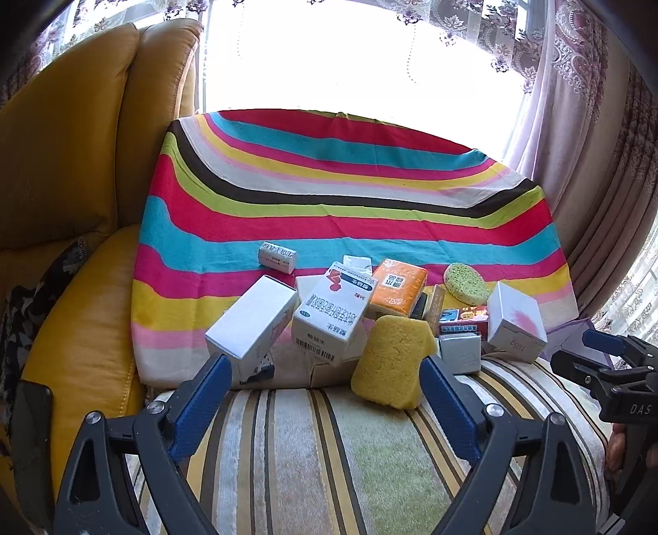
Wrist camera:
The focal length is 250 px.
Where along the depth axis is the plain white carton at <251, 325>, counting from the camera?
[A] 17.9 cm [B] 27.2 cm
A
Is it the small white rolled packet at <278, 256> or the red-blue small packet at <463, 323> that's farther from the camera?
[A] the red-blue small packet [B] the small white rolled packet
B
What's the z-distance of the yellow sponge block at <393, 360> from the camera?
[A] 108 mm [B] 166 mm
B
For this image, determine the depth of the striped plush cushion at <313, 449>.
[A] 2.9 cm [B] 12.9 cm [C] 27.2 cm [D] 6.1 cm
B
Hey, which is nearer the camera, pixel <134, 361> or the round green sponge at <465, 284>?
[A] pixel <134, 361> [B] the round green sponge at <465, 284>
A
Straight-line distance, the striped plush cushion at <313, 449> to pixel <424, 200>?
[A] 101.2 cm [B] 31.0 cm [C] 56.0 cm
C
